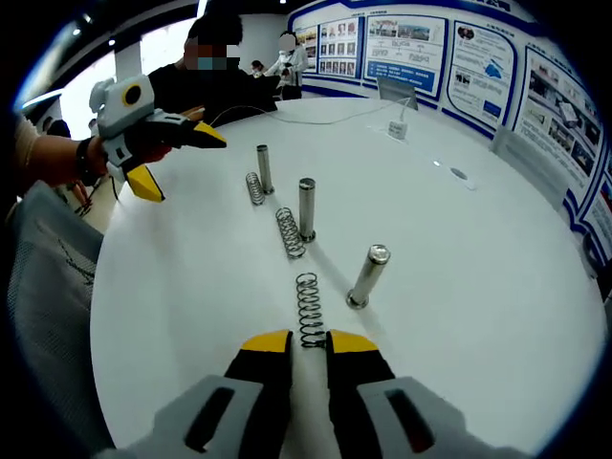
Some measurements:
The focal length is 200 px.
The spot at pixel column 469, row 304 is 0.00 meters above the tabletop.
